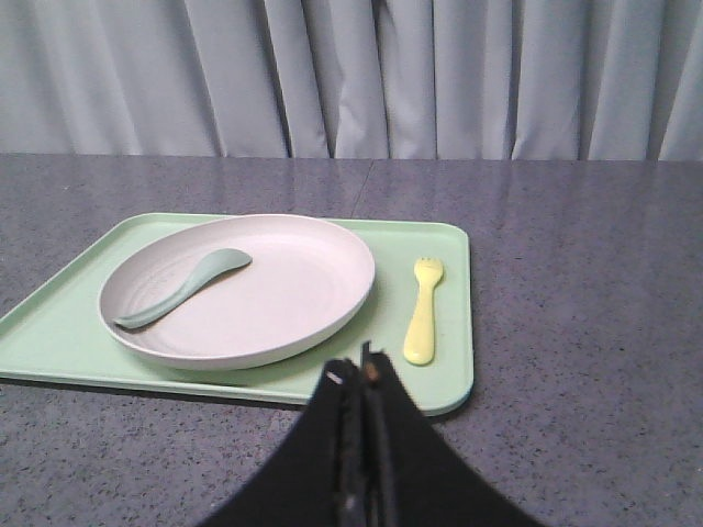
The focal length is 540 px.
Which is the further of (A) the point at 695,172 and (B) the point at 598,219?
(A) the point at 695,172

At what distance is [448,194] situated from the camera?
0.662 m

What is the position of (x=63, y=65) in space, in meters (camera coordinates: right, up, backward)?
(-0.426, 0.278, -0.816)

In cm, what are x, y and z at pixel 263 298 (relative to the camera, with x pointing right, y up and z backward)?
(-7.4, -4.1, -47.0)

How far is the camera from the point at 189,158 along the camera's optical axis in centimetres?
83.3

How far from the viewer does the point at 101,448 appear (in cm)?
34.1

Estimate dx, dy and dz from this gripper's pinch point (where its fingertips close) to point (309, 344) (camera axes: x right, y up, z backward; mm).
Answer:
(-31, -34, -265)

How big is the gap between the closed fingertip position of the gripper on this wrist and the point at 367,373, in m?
0.016

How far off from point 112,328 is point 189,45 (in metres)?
0.514

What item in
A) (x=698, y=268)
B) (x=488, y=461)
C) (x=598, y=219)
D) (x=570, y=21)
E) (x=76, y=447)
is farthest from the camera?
(x=570, y=21)

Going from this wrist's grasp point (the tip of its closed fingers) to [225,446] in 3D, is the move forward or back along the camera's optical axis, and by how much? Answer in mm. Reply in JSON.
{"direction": "forward", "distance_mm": 220}

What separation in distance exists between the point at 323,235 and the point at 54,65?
574mm

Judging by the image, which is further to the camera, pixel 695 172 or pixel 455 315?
pixel 695 172

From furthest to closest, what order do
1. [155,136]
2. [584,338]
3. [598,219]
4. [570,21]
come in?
[155,136] → [570,21] → [598,219] → [584,338]

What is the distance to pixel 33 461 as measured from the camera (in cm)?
33.5

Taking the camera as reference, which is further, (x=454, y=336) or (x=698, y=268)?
(x=698, y=268)

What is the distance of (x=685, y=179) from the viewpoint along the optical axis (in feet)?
2.183

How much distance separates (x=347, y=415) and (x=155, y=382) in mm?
314

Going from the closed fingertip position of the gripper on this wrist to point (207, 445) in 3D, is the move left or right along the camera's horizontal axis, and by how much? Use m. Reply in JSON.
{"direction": "left", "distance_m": 0.091}

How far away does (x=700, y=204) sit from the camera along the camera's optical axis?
60.1 cm

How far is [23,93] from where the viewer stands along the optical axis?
0.846 m

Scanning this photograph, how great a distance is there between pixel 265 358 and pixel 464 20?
1.731 ft

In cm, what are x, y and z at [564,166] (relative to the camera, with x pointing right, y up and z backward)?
(28.7, 11.2, -72.4)

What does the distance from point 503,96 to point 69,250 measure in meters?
0.567

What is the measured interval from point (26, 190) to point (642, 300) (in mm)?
749

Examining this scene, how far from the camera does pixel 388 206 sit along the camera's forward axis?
2.108 ft

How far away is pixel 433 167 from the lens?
0.749m
